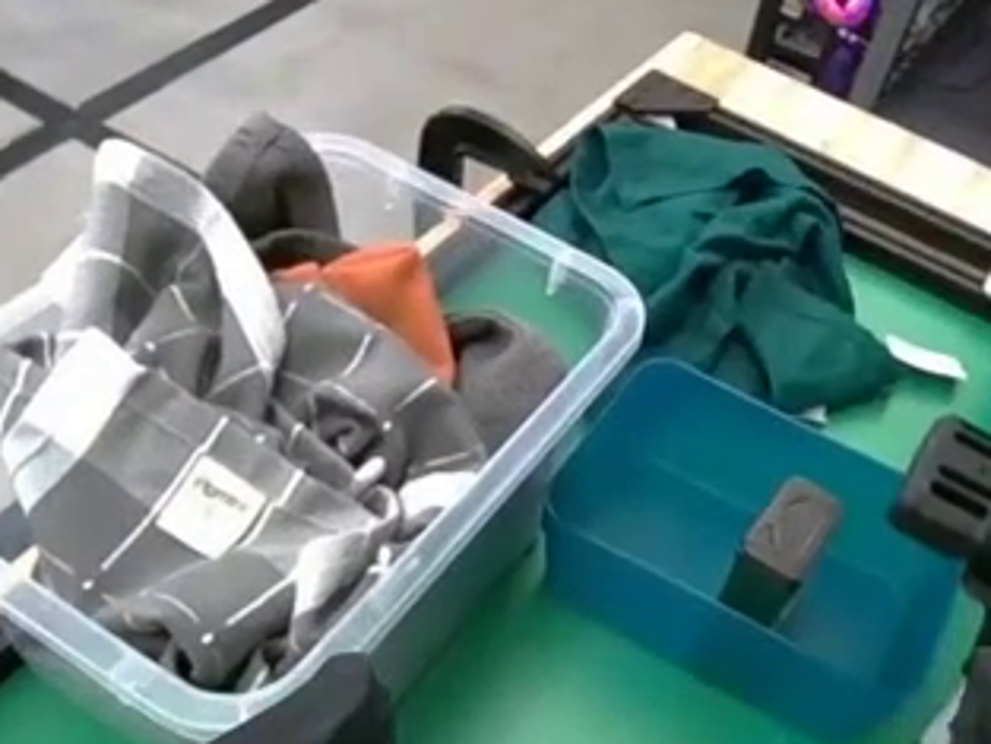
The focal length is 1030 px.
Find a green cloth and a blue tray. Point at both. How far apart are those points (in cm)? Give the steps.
Green cloth: pixel (682, 204), depth ≈ 65.0 cm
Blue tray: pixel (688, 454), depth ≈ 55.7 cm
Difference across the image ≈ 16.6 cm
Depth difference = 65.0 − 55.7 = 9.3 cm
Distance = √(difference across the image² + depth difference²) = √(16.6² + 9.3²) = 19.0 cm
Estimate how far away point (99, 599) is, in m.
0.325
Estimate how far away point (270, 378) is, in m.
0.371
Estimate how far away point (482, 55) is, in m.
2.431
